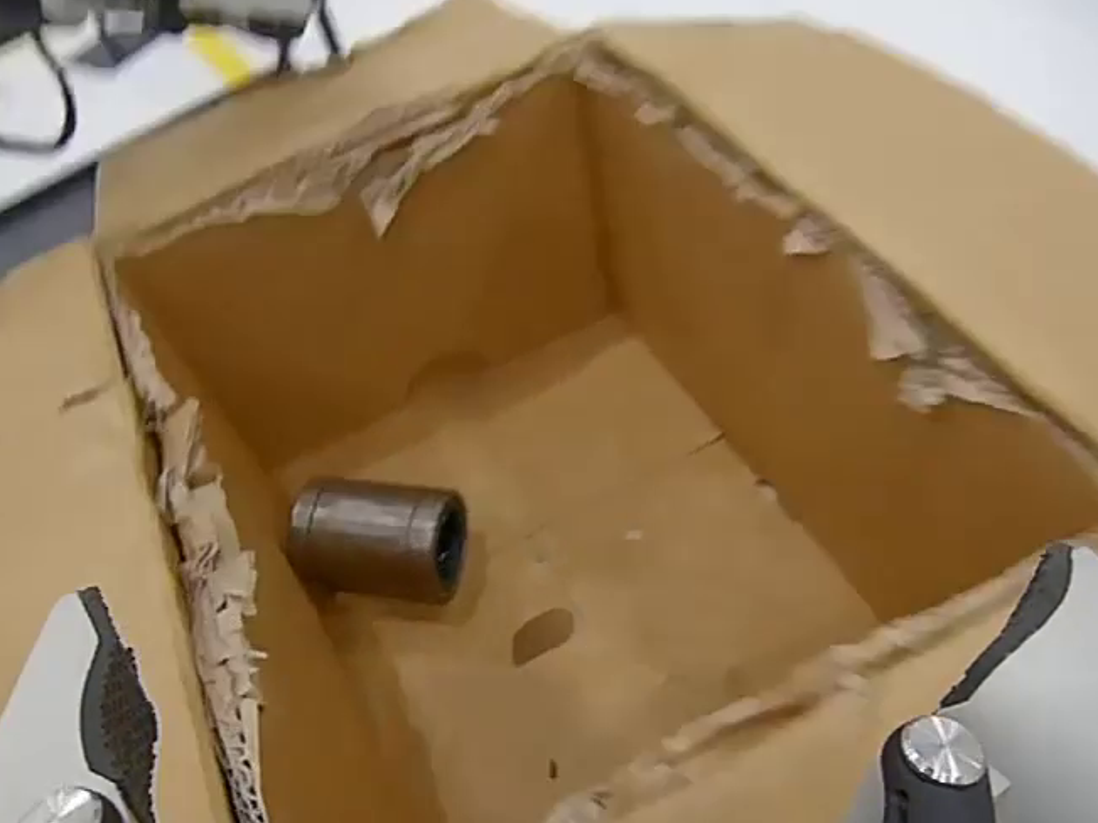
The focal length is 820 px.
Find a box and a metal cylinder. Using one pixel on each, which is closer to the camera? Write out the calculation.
Box: pixel (768, 351), depth ≈ 33.3 cm
Metal cylinder: pixel (355, 537), depth ≈ 36.7 cm
Comparison: 33.3 < 36.7
Closer: box
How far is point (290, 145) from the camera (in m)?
0.35
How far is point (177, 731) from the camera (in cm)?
19.8
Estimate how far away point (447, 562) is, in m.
0.39
